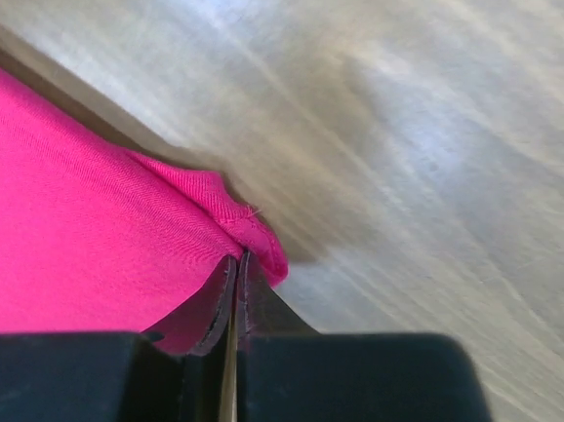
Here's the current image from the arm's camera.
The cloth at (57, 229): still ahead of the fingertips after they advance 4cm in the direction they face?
no
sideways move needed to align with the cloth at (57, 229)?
left: 7.7cm
